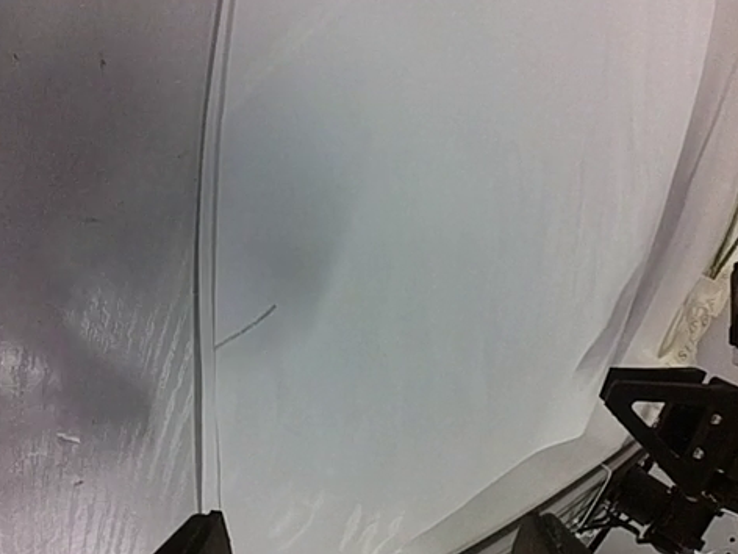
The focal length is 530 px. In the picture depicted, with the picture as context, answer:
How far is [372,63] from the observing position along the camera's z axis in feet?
0.34

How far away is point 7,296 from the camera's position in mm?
75

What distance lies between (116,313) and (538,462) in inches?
12.28

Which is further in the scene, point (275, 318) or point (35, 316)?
point (275, 318)

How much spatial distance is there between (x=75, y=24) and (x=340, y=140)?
5.8 centimetres

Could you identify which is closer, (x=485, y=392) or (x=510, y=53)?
(x=510, y=53)

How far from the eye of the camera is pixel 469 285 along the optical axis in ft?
0.55

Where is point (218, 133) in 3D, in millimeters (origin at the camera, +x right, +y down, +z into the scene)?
(-27, -25, 90)

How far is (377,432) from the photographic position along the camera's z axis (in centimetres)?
16.9

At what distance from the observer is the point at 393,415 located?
0.17 m

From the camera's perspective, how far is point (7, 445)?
0.08 m

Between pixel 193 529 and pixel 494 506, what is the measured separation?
10.46 inches

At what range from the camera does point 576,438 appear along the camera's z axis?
37.6cm

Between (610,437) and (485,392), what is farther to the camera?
(610,437)

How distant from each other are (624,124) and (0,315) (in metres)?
0.22

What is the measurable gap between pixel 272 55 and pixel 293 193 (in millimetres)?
29

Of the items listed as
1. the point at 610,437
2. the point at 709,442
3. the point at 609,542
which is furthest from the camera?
the point at 609,542

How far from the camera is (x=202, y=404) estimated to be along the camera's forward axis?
114 mm

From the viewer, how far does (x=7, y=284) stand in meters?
0.07

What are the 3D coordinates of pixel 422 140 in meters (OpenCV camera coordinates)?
(0.013, -0.033, 0.124)

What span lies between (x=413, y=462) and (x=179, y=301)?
130mm

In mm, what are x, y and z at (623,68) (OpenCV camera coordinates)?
(98, -80, 179)

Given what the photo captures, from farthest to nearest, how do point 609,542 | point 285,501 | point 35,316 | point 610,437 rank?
point 609,542 > point 610,437 > point 285,501 > point 35,316
